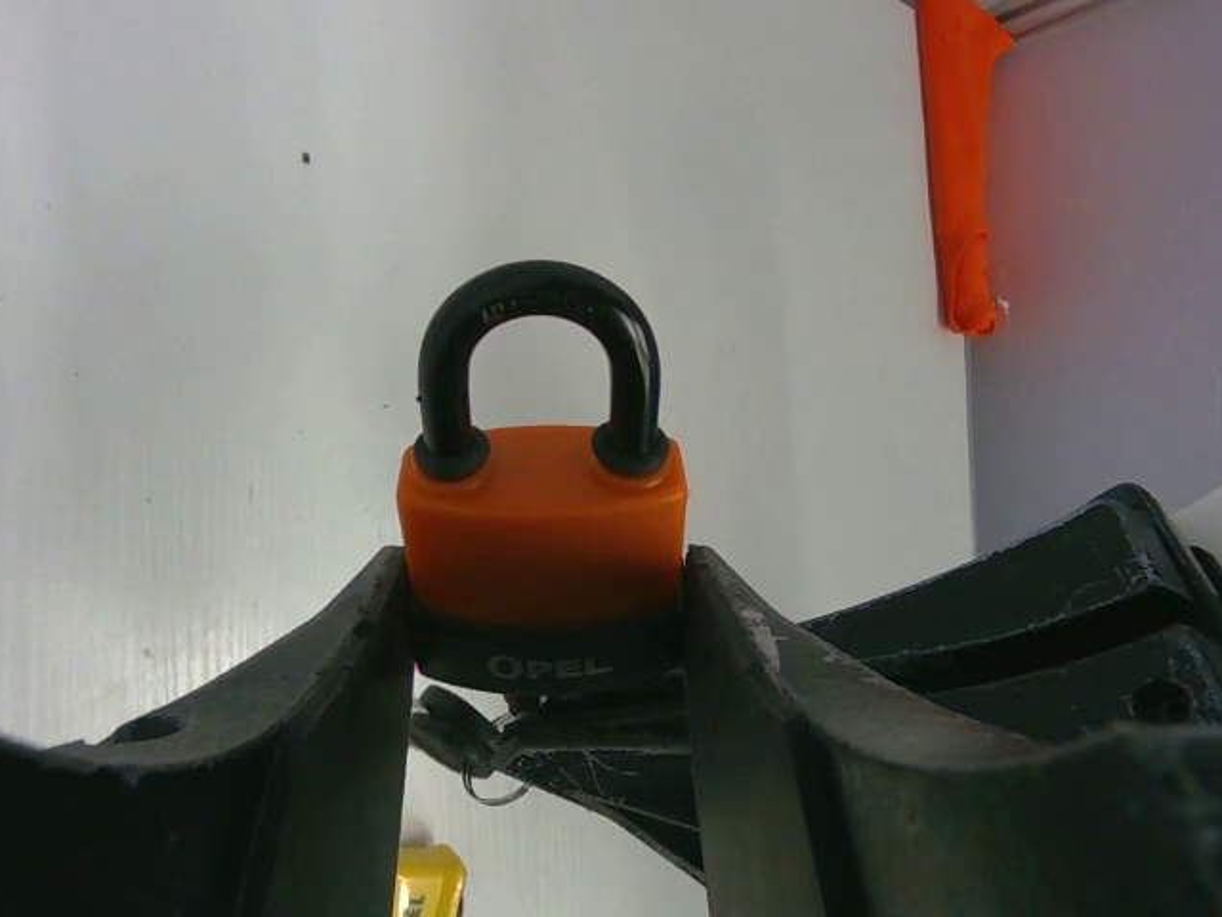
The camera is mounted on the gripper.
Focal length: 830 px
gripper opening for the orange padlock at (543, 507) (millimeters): 40
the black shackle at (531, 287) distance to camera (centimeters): 10
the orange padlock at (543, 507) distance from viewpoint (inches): 5
